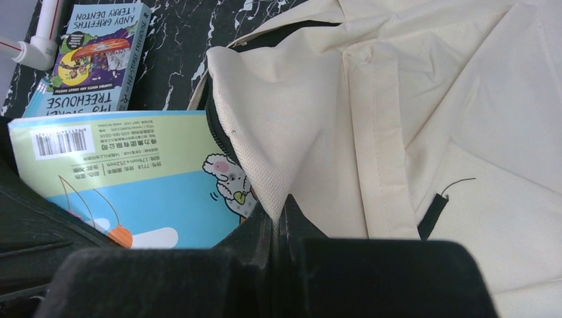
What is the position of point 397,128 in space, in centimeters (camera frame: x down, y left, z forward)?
(-3.0, -10.7, 26.4)

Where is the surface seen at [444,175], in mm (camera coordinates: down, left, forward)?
(13, -148, 260)

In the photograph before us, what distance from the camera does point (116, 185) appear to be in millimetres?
178

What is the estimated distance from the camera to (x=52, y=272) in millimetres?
162

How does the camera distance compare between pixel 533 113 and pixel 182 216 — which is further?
pixel 533 113

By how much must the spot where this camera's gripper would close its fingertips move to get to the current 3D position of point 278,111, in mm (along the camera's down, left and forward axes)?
(-46, -6, 12)

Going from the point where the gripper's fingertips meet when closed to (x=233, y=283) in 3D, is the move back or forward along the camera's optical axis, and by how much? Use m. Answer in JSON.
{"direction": "back", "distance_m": 0.111}

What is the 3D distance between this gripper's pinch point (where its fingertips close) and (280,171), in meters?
0.029

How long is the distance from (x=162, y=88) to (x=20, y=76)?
31.1 cm

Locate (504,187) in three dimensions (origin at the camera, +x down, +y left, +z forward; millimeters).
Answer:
(23, -197, 251)

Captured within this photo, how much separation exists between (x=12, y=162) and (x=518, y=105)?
37.7 centimetres

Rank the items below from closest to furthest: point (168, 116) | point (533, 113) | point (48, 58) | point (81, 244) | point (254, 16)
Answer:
point (81, 244) → point (168, 116) → point (533, 113) → point (254, 16) → point (48, 58)

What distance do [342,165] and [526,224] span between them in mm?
166

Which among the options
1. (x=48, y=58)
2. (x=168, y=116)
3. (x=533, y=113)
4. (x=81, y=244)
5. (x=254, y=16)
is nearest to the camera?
(x=81, y=244)

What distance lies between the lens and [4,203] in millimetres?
152

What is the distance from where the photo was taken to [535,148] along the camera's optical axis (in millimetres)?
244

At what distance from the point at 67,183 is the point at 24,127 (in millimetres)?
41

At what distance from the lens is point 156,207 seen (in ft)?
0.609

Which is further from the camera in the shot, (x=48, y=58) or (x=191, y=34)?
(x=48, y=58)

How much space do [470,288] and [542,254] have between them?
302 millimetres

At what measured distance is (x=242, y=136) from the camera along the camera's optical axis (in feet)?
0.409

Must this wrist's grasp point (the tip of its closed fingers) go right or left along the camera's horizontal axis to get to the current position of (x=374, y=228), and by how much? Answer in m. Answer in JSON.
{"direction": "right", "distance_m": 0.092}

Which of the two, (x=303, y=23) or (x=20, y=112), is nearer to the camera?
(x=303, y=23)

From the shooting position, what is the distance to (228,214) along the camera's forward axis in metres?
0.205

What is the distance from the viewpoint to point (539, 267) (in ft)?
0.798

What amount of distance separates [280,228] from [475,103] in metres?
0.251

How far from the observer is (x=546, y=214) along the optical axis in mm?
244
